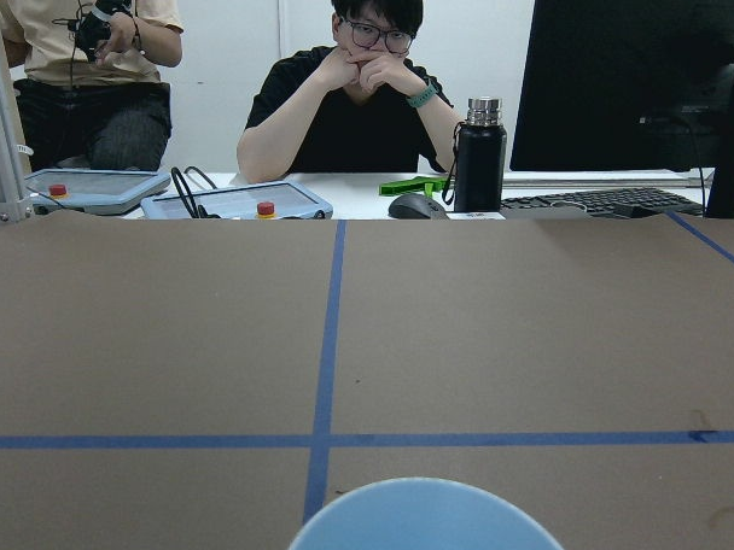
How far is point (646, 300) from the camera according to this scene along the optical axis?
1.560 ft

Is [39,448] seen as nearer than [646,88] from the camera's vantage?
Yes

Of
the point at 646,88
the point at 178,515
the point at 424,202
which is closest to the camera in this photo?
the point at 178,515

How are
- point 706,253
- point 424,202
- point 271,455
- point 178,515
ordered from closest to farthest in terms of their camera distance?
1. point 178,515
2. point 271,455
3. point 706,253
4. point 424,202

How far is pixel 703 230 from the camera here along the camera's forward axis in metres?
0.636

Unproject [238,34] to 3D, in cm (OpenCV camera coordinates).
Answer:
(-52.3, -98.0, 224.7)

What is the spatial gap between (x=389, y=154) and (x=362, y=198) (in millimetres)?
251

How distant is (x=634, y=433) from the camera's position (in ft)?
1.046

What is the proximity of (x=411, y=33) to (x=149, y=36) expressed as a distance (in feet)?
2.661

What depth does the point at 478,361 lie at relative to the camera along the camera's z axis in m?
0.387

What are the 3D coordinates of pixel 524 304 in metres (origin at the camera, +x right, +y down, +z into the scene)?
(0.132, 0.025, 0.467)

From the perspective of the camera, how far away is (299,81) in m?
1.277

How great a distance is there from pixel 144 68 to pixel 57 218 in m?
1.149

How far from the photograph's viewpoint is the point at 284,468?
11.47 inches

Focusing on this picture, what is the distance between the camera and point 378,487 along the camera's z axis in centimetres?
18.9

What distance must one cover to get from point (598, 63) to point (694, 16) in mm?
134

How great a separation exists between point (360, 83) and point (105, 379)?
3.019 ft

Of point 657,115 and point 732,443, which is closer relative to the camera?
point 732,443

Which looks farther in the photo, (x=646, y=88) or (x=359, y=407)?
(x=646, y=88)

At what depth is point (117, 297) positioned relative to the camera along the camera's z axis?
1.558 ft

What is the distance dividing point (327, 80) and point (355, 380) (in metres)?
0.934

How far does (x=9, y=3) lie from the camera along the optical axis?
4.982ft

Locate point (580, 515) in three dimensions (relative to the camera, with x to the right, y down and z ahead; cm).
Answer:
(10.0, 11.4, 26.4)
